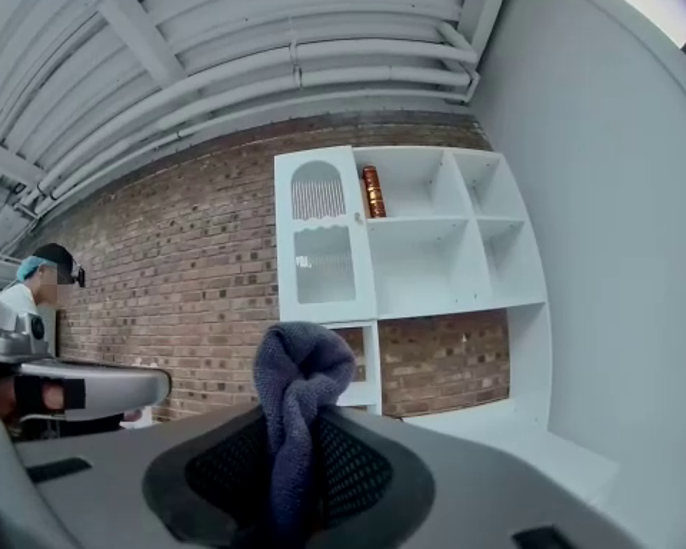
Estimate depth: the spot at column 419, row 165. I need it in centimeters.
90.5

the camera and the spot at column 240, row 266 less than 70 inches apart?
yep

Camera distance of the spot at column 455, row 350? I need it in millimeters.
944

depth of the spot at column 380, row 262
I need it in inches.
37.4

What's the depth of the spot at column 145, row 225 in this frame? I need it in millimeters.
1034

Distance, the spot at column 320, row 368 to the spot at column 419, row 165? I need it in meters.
1.020

